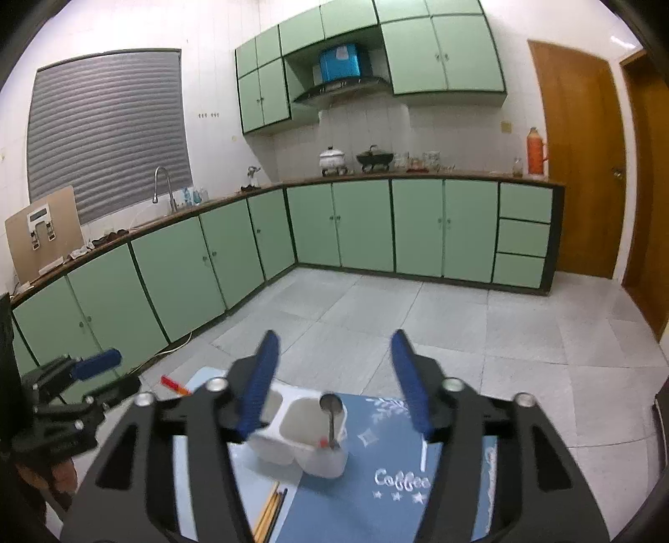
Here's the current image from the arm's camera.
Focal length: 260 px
Prompt: Find the depth of the surface at column 381, row 454. Give it in feet.
Response: 1.0

Prompt: Next: the surface at column 280, row 247 or the surface at column 196, row 214, which is closer to the camera?
Response: surface at column 196, row 214

Prompt: The surface at column 381, row 454 from the surface at column 484, row 377, distance? Give it in feet.
Response: 3.0

Prompt: From the camera, how far is the surface at column 126, row 168? Give it in feet.
Response: 4.4

Prompt: The surface at column 303, row 162: how much farther than the surface at column 484, row 377? Give it in feet.
Response: 5.2

Prompt: Camera distance of the surface at column 347, row 119? Give it in feet.
Response: 6.9

Prompt: distance from the surface at column 303, row 162 to the surface at column 280, row 247? Give it in feet.
Response: 3.3

